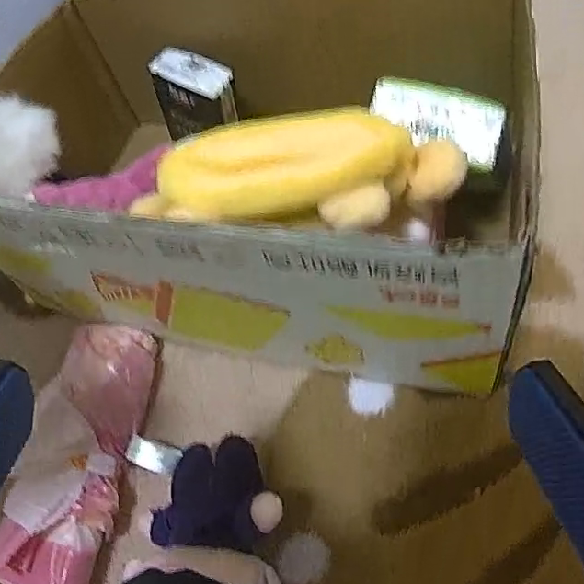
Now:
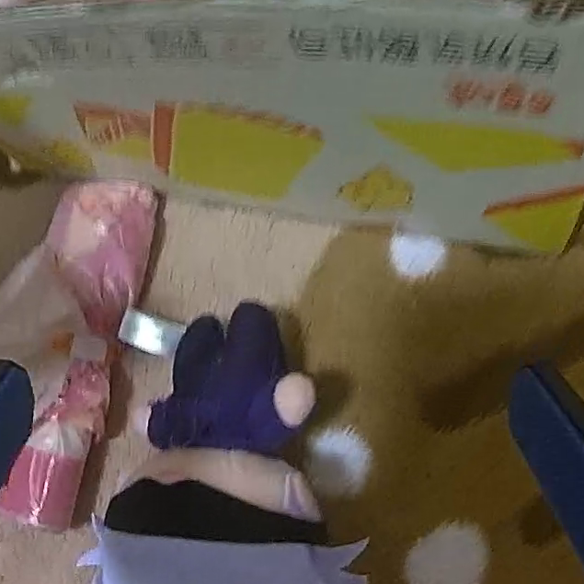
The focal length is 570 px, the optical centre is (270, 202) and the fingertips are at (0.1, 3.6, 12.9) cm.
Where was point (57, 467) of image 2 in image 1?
[74, 558]
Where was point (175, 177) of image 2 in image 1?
[172, 329]
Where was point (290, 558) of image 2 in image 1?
out of view
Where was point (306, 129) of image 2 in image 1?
[278, 309]
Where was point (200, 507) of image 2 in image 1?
out of view
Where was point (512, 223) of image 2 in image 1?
[445, 372]
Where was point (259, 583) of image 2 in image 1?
out of view
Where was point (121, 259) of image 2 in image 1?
[128, 394]
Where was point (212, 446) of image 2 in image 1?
[203, 544]
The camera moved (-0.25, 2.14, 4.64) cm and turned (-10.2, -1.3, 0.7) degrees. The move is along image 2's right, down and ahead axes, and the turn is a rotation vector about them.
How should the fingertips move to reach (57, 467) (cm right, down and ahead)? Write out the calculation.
Match in image 1: (74, 558)
Lens distortion: too large to triangulate
Depth by eye ≈ 16.8 cm
Right of the camera ≈ -7.2 cm
Down from the camera ≈ 9.0 cm
From the fingertips = (right, down, depth) − fingertips = (-7.2, 9.0, 16.8) − (0.1, 3.6, 12.9) = (-7.3, 5.4, 3.9) cm
Between the fingers? no
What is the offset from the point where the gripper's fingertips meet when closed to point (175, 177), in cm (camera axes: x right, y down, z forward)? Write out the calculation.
Match in image 1: (172, 329)
Lens distortion: too large to triangulate
Depth by eye ≈ 20.8 cm
Right of the camera = (x − centre x) × depth ÷ focal length = (175 − 270) × 20.8 ÷ 570 = -3.5 cm
Down from the camera = (y − centre y) × depth ÷ focal length = (177 − 202) × 20.8 ÷ 570 = -0.9 cm
From the fingertips = (right, down, depth) − fingertips = (-3.5, -0.9, 20.8) − (0.1, 3.6, 12.9) = (-3.6, -4.5, 7.9) cm
Between the fingers? no
